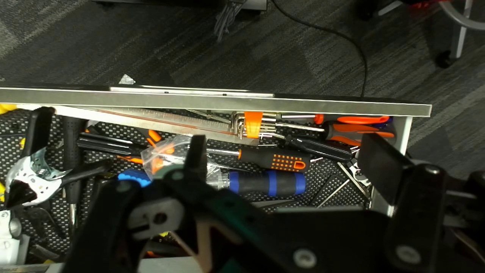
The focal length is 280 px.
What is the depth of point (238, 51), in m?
1.163
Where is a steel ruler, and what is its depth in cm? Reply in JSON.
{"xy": [170, 123], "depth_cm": 37.3}
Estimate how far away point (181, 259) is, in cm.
39.0
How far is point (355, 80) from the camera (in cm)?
124.8
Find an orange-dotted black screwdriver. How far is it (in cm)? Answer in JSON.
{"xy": [278, 158], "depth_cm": 40.2}
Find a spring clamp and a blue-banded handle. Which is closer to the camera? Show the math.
Spring clamp: pixel (35, 178), depth ~ 35.8 cm
Blue-banded handle: pixel (266, 183), depth ~ 40.8 cm
Depths: 35.8 < 40.8
Closer: spring clamp
